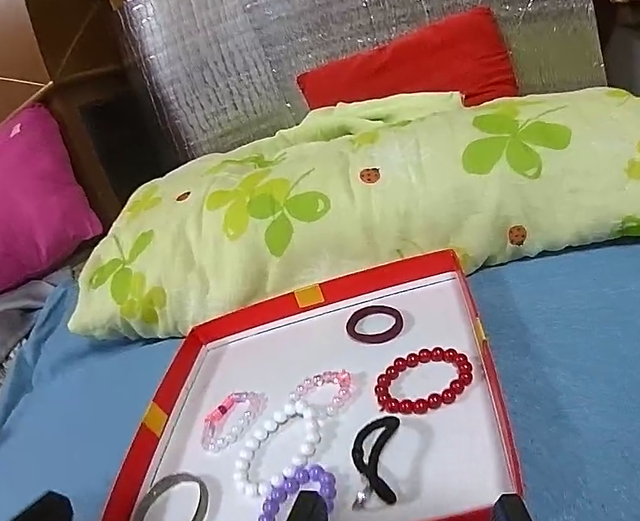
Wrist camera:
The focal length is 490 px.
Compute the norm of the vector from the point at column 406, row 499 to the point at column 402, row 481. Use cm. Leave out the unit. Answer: 1.3
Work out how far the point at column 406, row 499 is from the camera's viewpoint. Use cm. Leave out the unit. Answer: 23.1
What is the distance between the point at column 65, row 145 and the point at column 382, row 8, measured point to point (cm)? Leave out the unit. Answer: 69.1
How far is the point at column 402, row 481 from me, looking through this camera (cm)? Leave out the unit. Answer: 24.3
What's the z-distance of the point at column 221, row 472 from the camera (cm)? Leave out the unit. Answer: 30.5
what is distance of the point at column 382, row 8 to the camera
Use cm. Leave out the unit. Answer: 90.4
